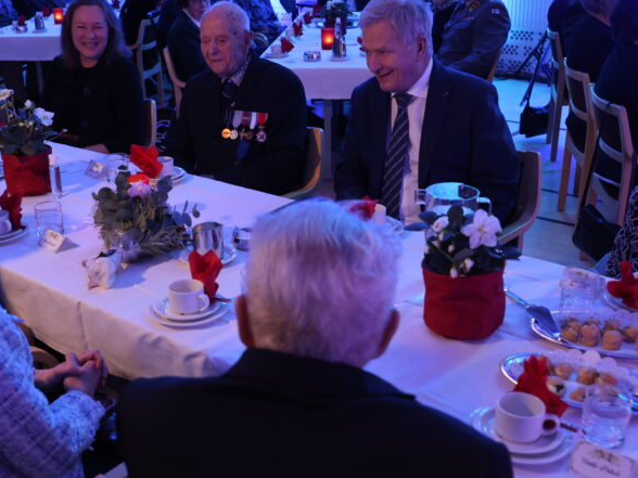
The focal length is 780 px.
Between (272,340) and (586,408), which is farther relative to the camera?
(586,408)

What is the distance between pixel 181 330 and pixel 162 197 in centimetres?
51

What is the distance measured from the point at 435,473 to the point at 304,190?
2386 millimetres

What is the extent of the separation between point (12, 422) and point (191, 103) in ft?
7.54

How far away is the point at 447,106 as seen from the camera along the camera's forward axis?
2.81 meters

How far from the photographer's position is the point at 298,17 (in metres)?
7.45

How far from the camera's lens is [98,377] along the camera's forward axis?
72.4 inches

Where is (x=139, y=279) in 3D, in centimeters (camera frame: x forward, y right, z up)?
(206, -48, -11)

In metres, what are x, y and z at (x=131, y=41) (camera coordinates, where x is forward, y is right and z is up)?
(7.07, -1.72, 1.82)

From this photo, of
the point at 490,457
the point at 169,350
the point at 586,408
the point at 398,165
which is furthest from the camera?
the point at 398,165

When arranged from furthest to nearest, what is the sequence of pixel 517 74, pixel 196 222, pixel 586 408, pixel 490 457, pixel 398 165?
pixel 517 74, pixel 398 165, pixel 196 222, pixel 586 408, pixel 490 457

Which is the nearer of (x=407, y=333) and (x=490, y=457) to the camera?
(x=490, y=457)

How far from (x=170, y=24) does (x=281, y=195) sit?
3.75 metres

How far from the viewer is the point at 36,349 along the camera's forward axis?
6.47ft

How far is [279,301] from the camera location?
3.46 ft

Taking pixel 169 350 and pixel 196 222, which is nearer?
pixel 169 350

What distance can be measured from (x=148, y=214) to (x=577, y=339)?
114cm

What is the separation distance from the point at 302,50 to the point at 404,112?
3.25 meters

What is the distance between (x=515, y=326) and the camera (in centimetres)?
178

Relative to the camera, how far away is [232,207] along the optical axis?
2.62m

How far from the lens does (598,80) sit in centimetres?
417

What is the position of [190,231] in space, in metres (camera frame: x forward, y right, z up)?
(2.31, -0.39, 0.02)

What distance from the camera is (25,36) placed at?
6855mm
